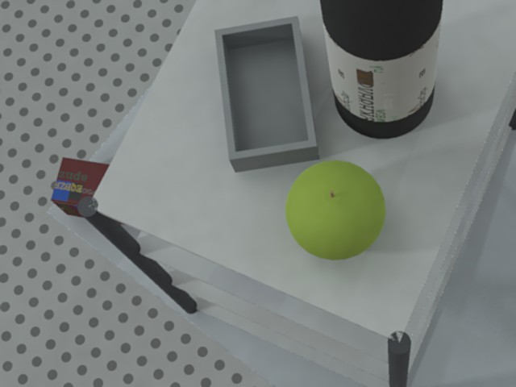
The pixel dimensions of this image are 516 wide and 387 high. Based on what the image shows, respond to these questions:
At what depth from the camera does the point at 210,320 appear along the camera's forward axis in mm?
1270

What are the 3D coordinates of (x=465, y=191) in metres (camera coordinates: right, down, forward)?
(0.210, -0.002, 0.960)

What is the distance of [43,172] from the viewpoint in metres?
2.28

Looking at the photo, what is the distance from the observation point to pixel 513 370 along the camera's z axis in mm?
1198

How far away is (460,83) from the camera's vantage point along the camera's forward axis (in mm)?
835

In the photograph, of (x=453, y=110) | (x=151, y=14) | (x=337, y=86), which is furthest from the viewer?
(x=151, y=14)

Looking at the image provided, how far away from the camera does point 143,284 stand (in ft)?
4.26

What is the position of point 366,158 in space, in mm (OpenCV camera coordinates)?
(94, -30, 826)

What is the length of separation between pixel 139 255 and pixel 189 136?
0.620 feet

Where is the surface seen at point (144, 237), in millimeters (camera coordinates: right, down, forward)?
(-118, 46, 991)

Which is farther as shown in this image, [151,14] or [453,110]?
[151,14]

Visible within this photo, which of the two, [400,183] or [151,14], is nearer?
[400,183]

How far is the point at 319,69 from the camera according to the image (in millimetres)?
858

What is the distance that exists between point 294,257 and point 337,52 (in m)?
0.19

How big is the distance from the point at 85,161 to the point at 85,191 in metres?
0.04

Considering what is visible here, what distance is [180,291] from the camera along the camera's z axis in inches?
46.13

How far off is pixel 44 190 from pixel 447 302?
4.217 feet

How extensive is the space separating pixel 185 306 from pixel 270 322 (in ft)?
0.56

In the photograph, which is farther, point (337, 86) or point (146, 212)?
point (146, 212)

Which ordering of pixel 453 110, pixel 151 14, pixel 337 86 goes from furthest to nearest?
pixel 151 14, pixel 453 110, pixel 337 86

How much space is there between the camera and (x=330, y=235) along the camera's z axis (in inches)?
29.18

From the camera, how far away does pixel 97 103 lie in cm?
231.7

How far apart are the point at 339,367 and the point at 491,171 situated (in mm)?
332
